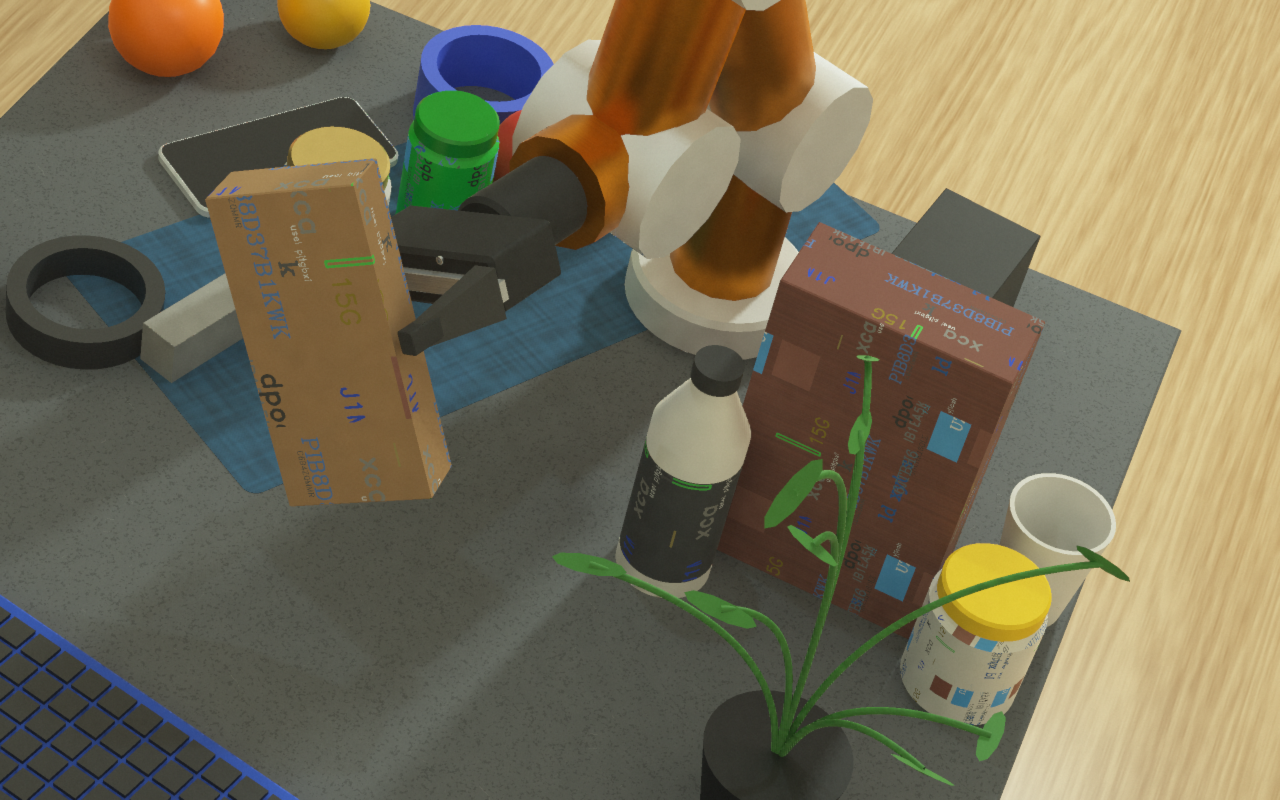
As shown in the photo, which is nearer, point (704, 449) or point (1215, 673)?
point (704, 449)

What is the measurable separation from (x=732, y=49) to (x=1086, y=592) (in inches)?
45.66

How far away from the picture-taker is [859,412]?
1.572m

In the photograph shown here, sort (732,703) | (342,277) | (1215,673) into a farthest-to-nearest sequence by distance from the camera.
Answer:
1. (1215,673)
2. (732,703)
3. (342,277)

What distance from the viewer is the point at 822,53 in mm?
3164

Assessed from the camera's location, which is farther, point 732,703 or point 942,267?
point 942,267

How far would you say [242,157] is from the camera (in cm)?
186.2

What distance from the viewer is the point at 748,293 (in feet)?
5.943

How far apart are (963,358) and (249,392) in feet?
1.572

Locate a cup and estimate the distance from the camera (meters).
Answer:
(1057, 528), 1.700 meters

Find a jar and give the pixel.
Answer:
(449,151)

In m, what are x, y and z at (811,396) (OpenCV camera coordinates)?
(0.102, -0.002, 1.581)

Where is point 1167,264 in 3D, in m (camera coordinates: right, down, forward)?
(0.594, -0.153, 3.004)

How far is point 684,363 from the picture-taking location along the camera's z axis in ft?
5.940

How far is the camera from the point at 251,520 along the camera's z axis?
1.641 meters

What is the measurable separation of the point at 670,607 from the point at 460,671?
14.6 cm

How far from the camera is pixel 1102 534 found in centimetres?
166.7

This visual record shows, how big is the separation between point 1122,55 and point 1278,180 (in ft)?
0.854

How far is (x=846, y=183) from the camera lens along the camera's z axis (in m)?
3.001
